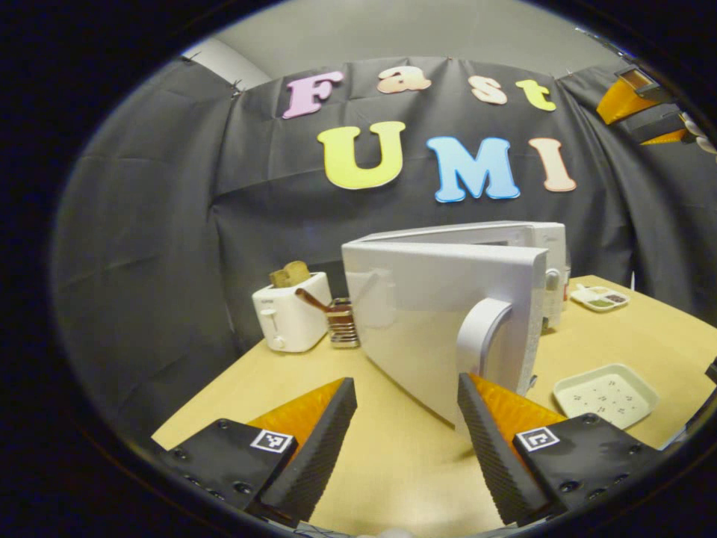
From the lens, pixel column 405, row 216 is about 34.6 inches away.
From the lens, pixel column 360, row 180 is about 34.6 inches away.
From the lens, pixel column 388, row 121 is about 33.7 inches away.
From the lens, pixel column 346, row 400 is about 4.8 inches away.
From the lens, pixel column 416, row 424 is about 11.0 inches away.
